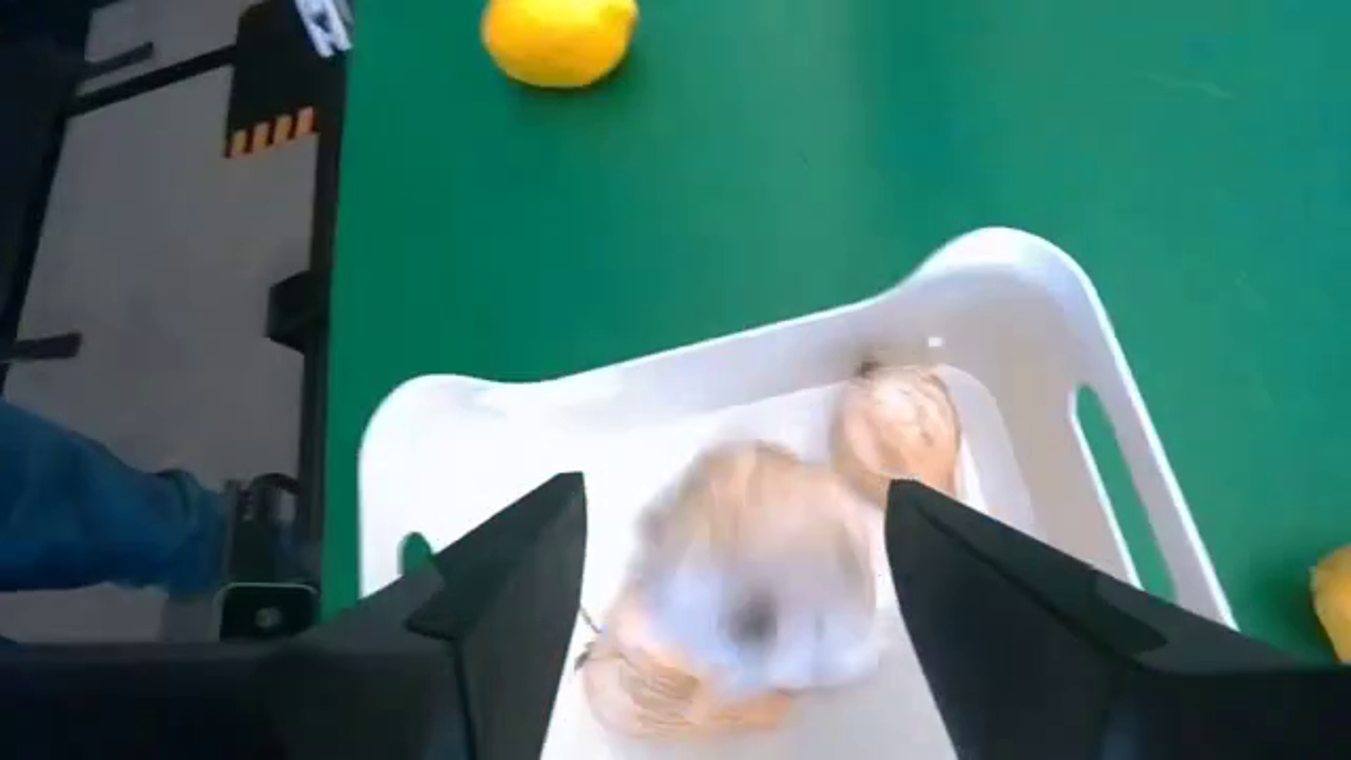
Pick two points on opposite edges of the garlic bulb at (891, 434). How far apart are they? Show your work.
Actual size ≈ 3.7 cm
Opposite edges: (832, 434), (959, 434)
Size in pixels = 959 - 832 = 127 px
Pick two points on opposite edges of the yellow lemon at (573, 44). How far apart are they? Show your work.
Actual size ≈ 6.4 cm
Opposite edges: (484, 44), (628, 44)
Size in pixels = 628 - 484 = 144 px
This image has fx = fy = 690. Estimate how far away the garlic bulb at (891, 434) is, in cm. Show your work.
Depth = focal length × actual size / size in pixels = 690 × 3.7 / 127 = 20.1 cm
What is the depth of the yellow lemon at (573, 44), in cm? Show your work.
Depth = focal length × actual size / size in pixels = 690 × 6.4 / 144 = 30.7 cm
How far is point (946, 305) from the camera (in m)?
0.195
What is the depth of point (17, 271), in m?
1.724
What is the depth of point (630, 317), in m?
0.278
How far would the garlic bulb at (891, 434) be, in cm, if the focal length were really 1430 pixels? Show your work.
Depth = focal length × actual size / size in pixels = 1430 × 3.7 / 127 = 41.7 cm
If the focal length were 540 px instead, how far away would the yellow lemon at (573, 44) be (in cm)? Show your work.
Depth = focal length × actual size / size in pixels = 540 × 6.4 / 144 = 24.0 cm
